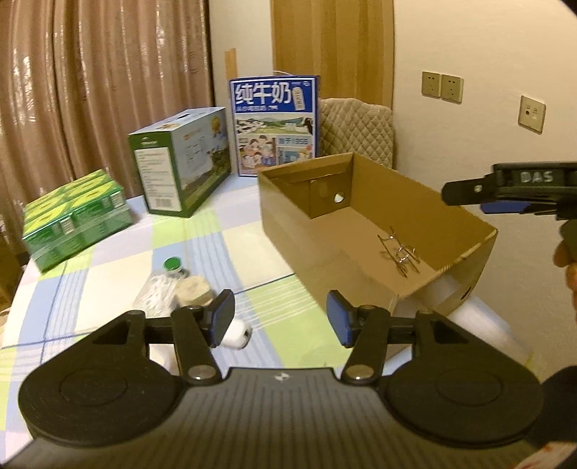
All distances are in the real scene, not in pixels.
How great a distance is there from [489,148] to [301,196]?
2.105ft

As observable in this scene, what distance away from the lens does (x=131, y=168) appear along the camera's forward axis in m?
1.35

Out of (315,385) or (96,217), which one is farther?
(96,217)

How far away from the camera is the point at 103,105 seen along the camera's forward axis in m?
1.11

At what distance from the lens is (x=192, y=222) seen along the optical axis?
57.0 cm

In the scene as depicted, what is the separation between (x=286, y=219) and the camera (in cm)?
38.9

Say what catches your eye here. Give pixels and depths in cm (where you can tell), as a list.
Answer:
- green-and-blue carton [180, 162]: 52.2 cm
- beige roll [192, 290]: 35.4 cm
- small green-capped bottle [173, 265]: 40.6 cm
- blue milk carton [275, 122]: 65.2 cm
- open cardboard box [465, 248]
- green multipack [75, 220]: 44.8 cm

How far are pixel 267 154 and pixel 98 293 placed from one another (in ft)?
1.74

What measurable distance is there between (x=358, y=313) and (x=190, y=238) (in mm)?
467

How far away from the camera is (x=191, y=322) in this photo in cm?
8.9

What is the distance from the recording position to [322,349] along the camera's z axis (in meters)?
0.31

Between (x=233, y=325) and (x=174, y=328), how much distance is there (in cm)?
26.2

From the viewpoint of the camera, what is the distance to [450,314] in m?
0.33

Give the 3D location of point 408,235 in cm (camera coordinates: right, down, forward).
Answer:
(22.8, 1.0, 45.2)

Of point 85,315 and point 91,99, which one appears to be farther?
point 91,99

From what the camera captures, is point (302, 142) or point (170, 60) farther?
point (170, 60)

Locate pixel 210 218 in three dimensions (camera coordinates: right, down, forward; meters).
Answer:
(-0.157, -0.024, 0.579)

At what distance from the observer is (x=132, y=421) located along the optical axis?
38 mm
